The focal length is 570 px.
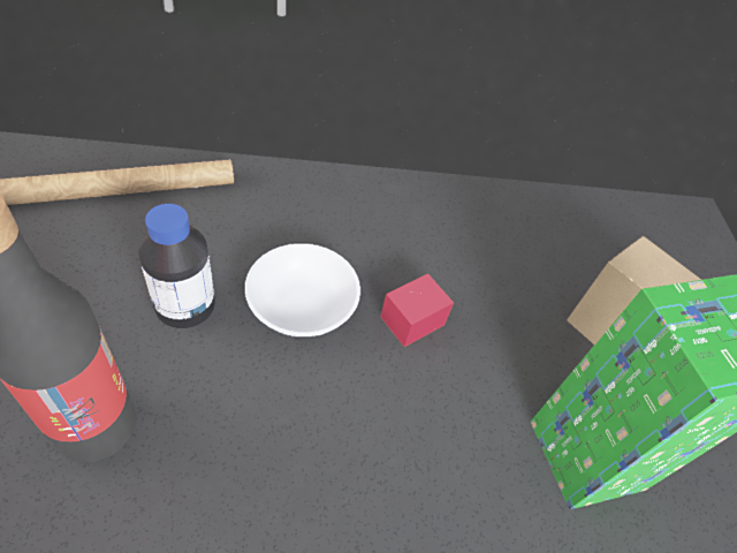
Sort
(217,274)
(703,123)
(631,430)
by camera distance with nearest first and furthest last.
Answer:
1. (631,430)
2. (217,274)
3. (703,123)

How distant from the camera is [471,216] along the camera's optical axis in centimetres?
62.9

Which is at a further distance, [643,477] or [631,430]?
[643,477]

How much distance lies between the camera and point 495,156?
1677mm

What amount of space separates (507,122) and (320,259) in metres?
1.421

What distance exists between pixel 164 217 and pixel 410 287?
0.707 feet

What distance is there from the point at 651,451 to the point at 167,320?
14.94 inches

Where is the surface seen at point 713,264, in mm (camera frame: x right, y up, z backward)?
(383, 13, -631)

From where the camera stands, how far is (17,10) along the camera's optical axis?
1824 millimetres

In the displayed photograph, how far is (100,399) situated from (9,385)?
0.056 m

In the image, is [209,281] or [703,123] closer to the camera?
[209,281]

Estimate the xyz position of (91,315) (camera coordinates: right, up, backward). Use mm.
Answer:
(-163, -23, -335)

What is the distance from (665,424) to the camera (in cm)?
33.0

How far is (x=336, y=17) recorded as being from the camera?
2.056 meters

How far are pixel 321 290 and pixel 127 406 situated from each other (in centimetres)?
19.6

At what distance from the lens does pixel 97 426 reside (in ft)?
1.260

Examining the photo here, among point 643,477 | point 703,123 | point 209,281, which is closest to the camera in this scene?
point 643,477

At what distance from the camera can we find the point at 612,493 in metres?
0.431

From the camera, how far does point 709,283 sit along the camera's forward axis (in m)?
0.344

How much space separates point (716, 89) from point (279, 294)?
219.0cm

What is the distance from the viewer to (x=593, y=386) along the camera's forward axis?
392 mm

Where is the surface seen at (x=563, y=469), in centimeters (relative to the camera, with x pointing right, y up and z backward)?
(15.1, -14.9, -44.1)

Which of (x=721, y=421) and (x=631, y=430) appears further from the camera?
(x=631, y=430)
